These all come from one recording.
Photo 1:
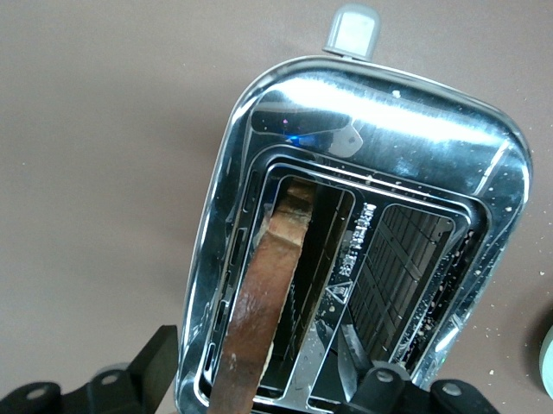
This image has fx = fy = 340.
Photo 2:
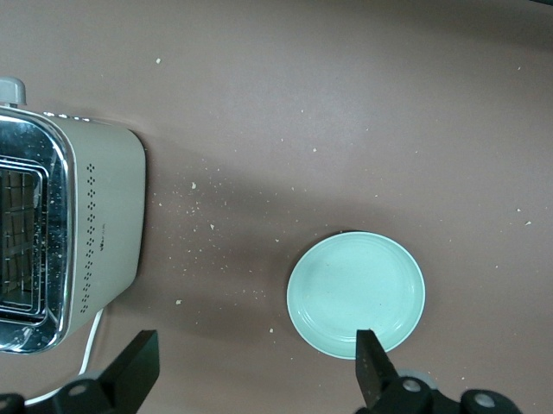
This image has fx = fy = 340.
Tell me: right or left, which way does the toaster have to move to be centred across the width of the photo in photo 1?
left

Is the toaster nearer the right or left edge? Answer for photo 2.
left

